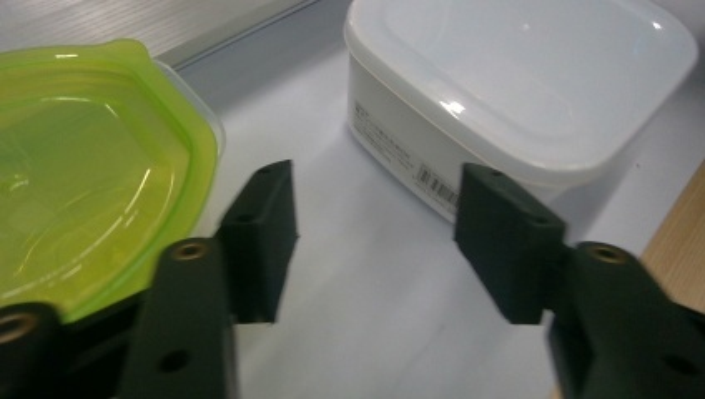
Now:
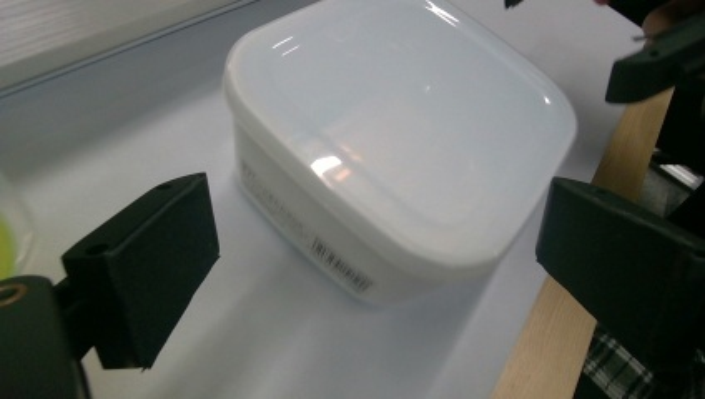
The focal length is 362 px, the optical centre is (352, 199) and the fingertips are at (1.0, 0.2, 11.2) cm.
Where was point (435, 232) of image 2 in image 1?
[546, 143]
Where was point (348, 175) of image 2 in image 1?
[467, 105]
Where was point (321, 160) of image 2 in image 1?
[443, 94]
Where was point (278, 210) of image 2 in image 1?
[387, 144]
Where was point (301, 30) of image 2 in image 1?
out of view
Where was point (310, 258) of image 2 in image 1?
[411, 188]
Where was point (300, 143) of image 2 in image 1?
[422, 81]
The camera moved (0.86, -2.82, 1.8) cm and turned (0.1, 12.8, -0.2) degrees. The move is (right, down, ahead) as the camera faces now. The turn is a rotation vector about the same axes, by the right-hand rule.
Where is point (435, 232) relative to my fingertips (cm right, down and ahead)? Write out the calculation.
In image 1: (546, 143)
Lens distortion: small
Without the rotation = (546, 143) rotated by (-0.1, -12.8, 0.2) degrees = (452, 149)
Parallax in y = 149 - 232 = -83 px
Pixels from centre = 149 - 199 = -50 px
Depth = (focal length * move down - pixels from centre * move ahead) / parallax = (362 * (-2.82) - (-50) * 1.8) / (-83) = (-1020.84 - (-90)) / (-83) = -930.84 / (-83) = 11.2 cm
Right of the camera = (x - centre x) * depth / focal length = (435 - 352) * 11.2 / 362 = 2.6 cm
Down from the camera = (y - centre y) * depth / focal length = (232 - 199) * 11.2 / 362 = 1.0 cm
Offset = (right, down, depth) - fingertips = (2.6, 1.0, 11.2) - (1.0, 0.2, 11.2) = (1.6, 0.8, 0.0) cm
If I closed now, would that point be between the fingertips? yes
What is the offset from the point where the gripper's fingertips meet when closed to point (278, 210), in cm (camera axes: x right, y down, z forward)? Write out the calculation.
In image 1: (387, 144)
Lens distortion: small
Without the rotation = (387, 144) rotated by (-0.1, -12.8, 0.2) degrees = (306, 144)
Parallax in y = 144 - 210 = -66 px
Pixels from centre = 144 - 199 = -55 px
Depth = (focal length * move down - pixels from centre * move ahead) / parallax = (362 * (-2.82) - (-55) * 1.8) / (-66) = (-1020.84 - (-99)) / (-66) = -921.84 / (-66) = 14.0 cm
Right of the camera = (x - centre x) * depth / focal length = (278 - 352) * 14.0 / 362 = -2.9 cm
Down from the camera = (y - centre y) * depth / focal length = (210 - 199) * 14.0 / 362 = 0.4 cm
Offset = (right, down, depth) - fingertips = (-2.9, 0.4, 14.0) - (1.0, 0.2, 11.2) = (-3.9, 0.2, 2.8) cm
If I closed now, would that point be between the fingertips? no
